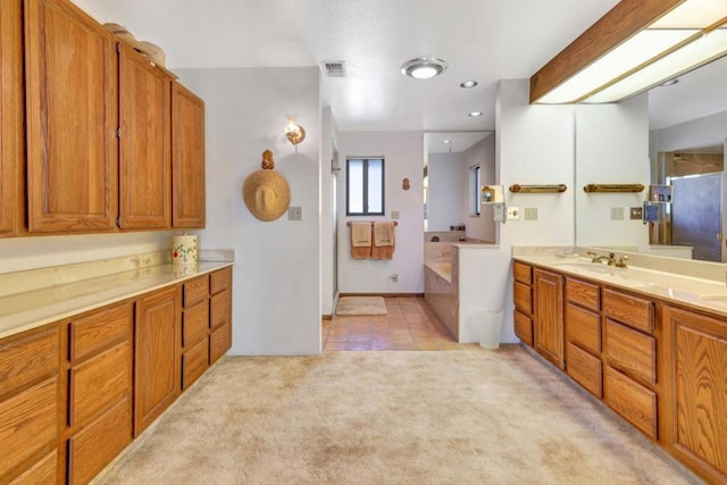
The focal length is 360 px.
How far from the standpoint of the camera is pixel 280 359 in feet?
9.59

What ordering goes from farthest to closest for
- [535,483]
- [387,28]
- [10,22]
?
1. [387,28]
2. [535,483]
3. [10,22]

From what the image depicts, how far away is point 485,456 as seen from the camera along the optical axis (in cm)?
171

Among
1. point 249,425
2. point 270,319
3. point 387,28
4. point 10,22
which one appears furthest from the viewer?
point 270,319

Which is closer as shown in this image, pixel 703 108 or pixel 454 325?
pixel 703 108

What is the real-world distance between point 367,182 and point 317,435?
3888mm

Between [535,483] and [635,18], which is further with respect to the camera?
[635,18]

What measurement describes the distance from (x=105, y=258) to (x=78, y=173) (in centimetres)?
77

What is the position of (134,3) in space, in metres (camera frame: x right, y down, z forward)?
(-1.33, -1.39, 2.10)

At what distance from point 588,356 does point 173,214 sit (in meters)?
2.74

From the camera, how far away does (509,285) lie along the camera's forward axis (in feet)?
10.7

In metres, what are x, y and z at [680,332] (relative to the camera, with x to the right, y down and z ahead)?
(1.32, 0.37, 1.50)

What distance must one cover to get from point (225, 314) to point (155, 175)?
115cm

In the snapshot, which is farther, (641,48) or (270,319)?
(270,319)

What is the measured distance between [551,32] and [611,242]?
5.49ft

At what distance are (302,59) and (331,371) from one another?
2398mm

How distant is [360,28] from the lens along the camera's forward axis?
93.0 inches

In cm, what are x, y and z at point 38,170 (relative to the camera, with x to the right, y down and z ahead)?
(-125, -28, 139)

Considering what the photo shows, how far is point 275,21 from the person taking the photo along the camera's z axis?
2279mm

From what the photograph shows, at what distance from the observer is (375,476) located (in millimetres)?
1570

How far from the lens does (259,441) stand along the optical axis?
1840mm

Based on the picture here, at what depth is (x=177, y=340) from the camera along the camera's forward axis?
82.1 inches

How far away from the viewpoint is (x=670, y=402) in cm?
155
